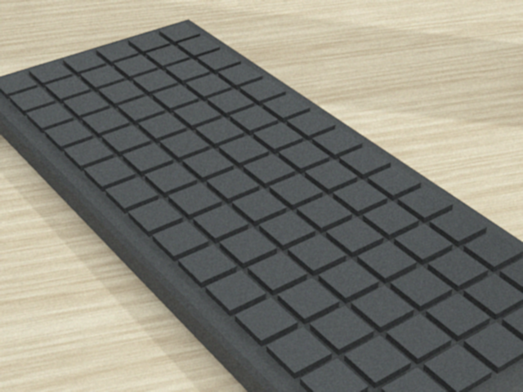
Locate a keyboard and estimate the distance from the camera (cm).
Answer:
[271, 220], 40.5 cm

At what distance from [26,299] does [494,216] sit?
0.654 feet

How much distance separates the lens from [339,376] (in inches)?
13.21

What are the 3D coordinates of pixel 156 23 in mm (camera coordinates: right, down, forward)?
(-61, -100, 588)

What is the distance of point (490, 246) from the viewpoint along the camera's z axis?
39.2cm

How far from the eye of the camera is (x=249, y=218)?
0.41 meters

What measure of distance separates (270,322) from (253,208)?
0.07m

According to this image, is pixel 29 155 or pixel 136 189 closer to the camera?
pixel 136 189

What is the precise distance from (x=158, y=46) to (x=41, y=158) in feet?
0.36

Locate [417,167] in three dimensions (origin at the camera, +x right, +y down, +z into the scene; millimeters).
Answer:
(72, -13, 467)

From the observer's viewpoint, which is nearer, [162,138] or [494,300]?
[494,300]

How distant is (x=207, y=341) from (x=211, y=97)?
0.514ft

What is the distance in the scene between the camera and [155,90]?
0.49m

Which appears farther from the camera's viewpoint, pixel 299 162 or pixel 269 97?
pixel 269 97

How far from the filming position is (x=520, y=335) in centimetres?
35.4

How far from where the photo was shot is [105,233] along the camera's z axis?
0.41 m

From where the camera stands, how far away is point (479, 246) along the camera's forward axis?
392 millimetres

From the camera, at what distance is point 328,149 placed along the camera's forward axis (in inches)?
17.62
